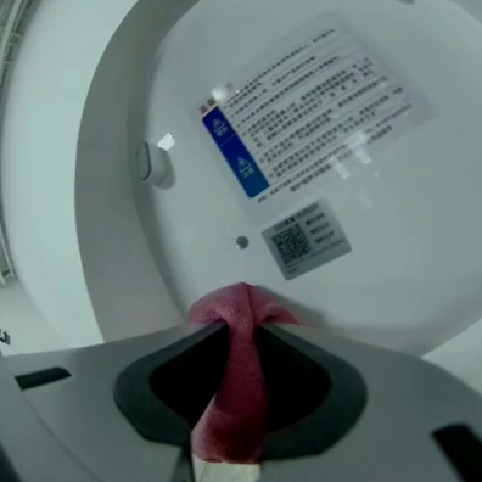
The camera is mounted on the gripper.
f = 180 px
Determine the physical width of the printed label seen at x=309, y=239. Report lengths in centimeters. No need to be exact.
5
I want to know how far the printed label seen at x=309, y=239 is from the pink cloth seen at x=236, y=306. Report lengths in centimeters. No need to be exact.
6
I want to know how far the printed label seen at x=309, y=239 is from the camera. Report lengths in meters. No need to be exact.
0.12
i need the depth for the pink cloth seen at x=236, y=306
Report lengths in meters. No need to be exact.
0.11
